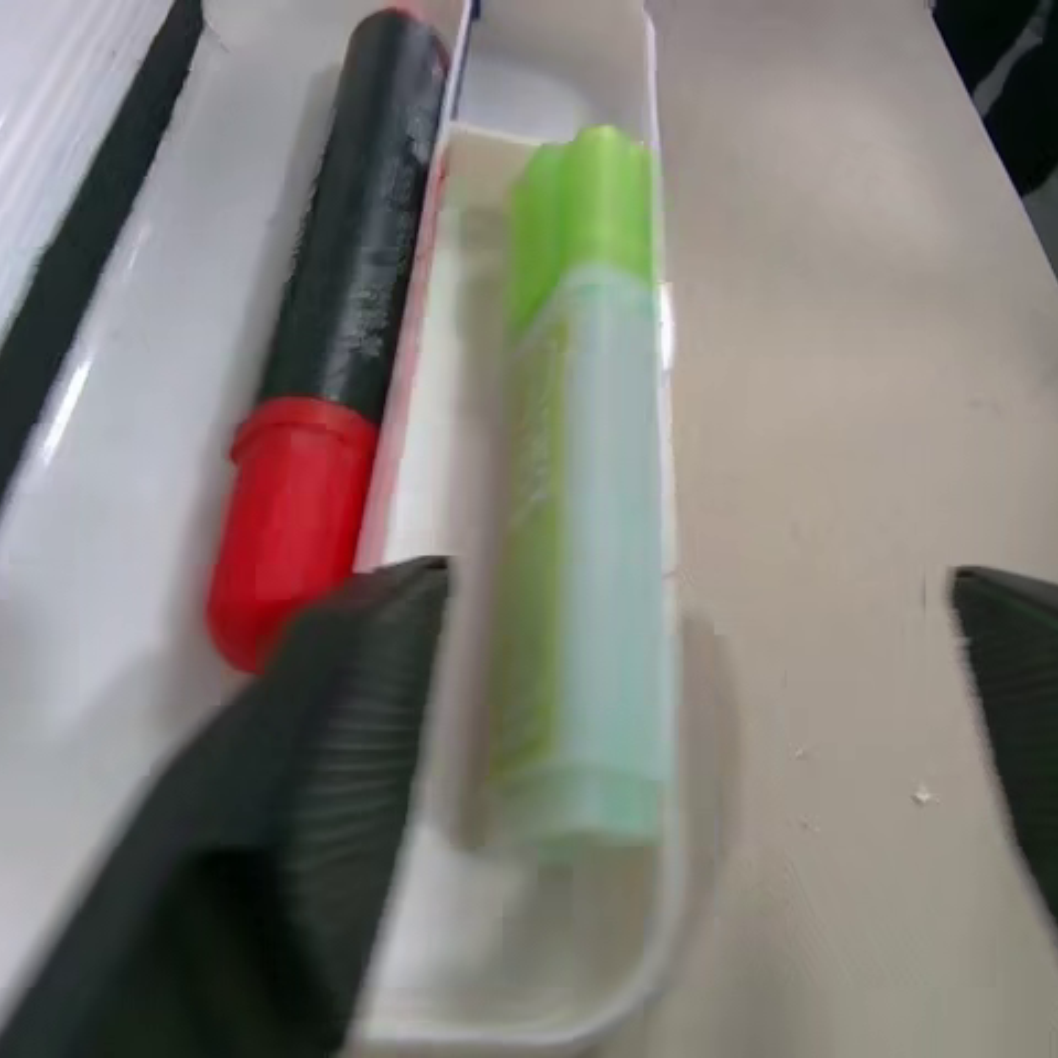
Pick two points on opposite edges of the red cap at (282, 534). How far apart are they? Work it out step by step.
Real size ≈ 1.6 cm
Edge pixels: (223, 523), (355, 548)
Size in the image = √((355 - 223)² + (548 - 523)²) = 134 px
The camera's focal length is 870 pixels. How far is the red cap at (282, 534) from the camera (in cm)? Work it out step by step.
Distance from the camera = focal length × real size / size in the image = 870 × 1.6 / 134 = 10.4 cm
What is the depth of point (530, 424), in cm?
12.2
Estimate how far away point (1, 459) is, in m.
0.106
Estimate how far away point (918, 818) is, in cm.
11.9
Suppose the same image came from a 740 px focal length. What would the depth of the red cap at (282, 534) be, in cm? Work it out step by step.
Distance from the camera = focal length × real size / size in the image = 740 × 1.6 / 134 = 8.8 cm
